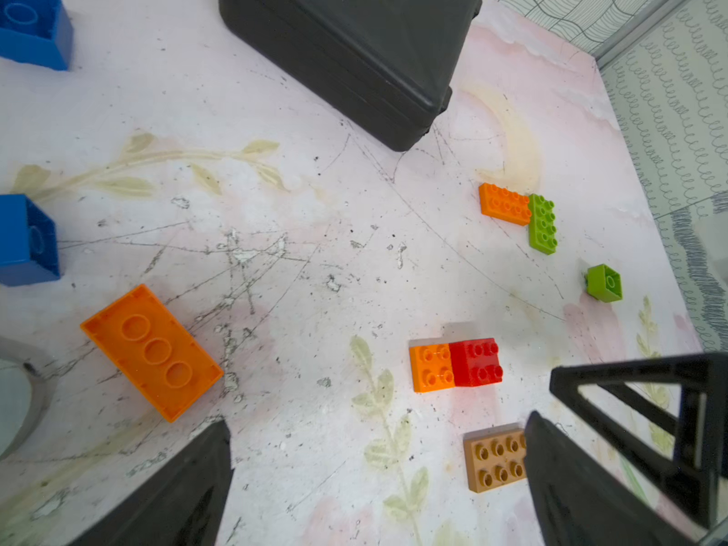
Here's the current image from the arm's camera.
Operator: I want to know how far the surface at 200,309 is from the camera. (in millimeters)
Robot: 192 mm
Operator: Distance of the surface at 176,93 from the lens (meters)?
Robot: 0.222 m
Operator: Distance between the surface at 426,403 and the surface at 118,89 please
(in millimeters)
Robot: 296 mm
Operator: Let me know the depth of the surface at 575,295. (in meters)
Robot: 0.346 m
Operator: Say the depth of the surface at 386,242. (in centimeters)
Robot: 26.0 cm
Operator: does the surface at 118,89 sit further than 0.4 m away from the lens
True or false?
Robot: false
